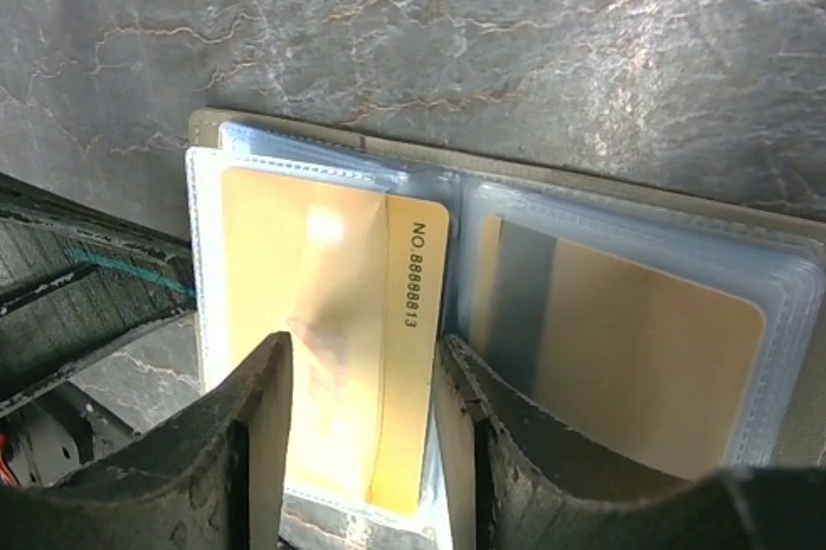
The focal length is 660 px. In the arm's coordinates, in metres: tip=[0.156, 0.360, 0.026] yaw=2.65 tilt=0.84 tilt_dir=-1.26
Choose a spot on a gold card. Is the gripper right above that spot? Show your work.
Gold card: at (337, 266)
Spot straight below the gripper: (368, 347)
Gap right in the image ≈ -0.007 m
Gap up in the image ≈ 0.019 m
Image right, in the arm's axes = (cos(yaw), sin(yaw)) = (cos(2.65), sin(2.65)) = (-0.882, 0.472)
Image up, in the arm's axes = (-sin(yaw), cos(yaw)) = (-0.472, -0.882)
Move = gap right × image right + gap up × image up = -0.007 × (-0.882, 0.472) + 0.019 × (-0.472, -0.882) = (-0.003, -0.020) m
Target = tip + move = (0.156, 0.360) + (-0.003, -0.020) = (0.153, 0.340) m
Distance to move = √((-0.003)² + (-0.020)²) = 0.02022 m
Lined up (within 0.02 m)? 0.02022 ≥ 0.02, so no
